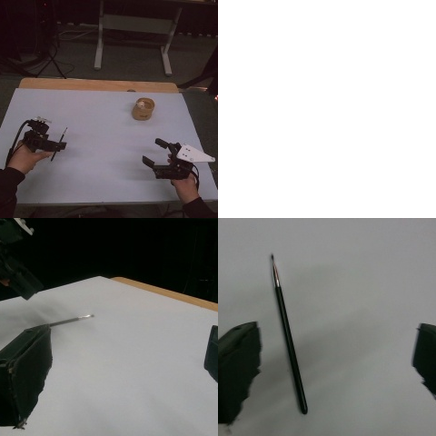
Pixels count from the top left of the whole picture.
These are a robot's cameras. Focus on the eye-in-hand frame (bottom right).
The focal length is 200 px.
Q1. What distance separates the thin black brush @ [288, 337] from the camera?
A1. 17.5 cm.

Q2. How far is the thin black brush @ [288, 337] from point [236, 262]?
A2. 8.8 cm.

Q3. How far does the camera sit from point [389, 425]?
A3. 17.8 cm.

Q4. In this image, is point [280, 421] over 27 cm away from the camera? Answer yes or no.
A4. No.

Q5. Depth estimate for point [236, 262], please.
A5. 18.4 cm.

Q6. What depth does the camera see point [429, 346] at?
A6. 8.6 cm.

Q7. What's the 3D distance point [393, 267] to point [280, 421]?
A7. 19.8 cm.

